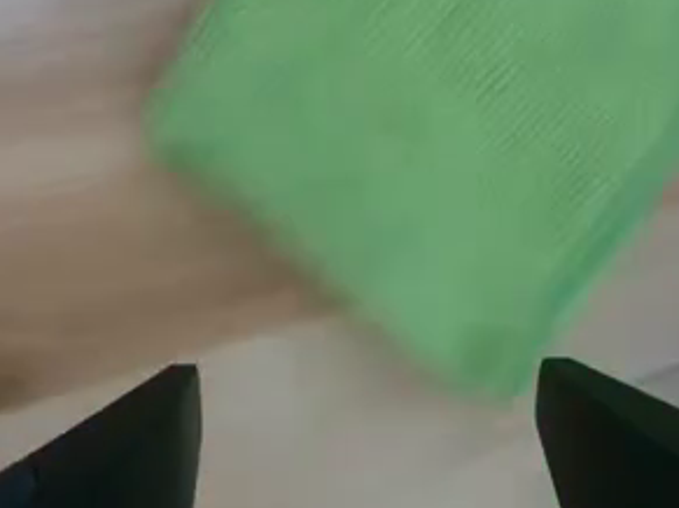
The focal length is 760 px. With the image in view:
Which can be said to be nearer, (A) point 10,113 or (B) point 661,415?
(B) point 661,415

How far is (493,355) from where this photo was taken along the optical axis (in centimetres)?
16.2

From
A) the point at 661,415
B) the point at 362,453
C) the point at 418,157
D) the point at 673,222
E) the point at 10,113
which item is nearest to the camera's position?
the point at 661,415

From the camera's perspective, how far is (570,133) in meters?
0.165

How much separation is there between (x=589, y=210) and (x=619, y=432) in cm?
9.3

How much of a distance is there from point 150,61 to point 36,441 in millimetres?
74

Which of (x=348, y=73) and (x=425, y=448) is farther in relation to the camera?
(x=425, y=448)

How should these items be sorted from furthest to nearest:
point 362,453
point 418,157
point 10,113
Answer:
point 362,453 → point 418,157 → point 10,113

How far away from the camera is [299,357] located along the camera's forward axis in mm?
160

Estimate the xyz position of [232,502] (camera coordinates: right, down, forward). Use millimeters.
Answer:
(-23, 52, 157)

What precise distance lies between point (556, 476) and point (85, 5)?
0.109m

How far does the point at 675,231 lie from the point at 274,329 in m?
0.114

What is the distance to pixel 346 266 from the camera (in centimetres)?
14.5

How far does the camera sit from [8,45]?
12.7 cm

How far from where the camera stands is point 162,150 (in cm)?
14.0

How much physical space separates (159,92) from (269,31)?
23 mm

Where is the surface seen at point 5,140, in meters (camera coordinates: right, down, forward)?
(-0.058, -0.020, 0.129)

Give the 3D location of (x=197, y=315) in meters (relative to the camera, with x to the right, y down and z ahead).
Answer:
(-0.028, 0.012, 0.148)

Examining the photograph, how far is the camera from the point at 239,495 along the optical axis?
0.158m

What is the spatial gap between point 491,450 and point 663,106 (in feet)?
0.296

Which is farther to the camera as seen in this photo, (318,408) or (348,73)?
(318,408)

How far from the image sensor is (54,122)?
0.433 ft

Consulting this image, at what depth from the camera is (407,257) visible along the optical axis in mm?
150
